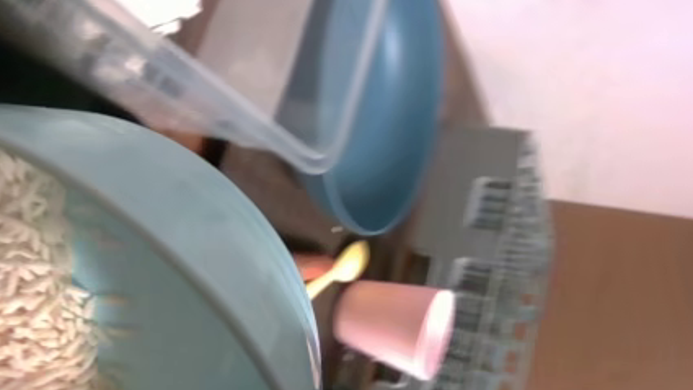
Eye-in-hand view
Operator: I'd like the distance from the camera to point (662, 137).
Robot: That's 0.786 m.
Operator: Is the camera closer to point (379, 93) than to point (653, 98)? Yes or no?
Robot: Yes
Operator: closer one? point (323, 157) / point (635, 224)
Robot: Point (323, 157), it seems.
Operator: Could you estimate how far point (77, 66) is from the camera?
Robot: 0.175 m from the camera.
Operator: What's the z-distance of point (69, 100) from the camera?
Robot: That's 0.186 m.
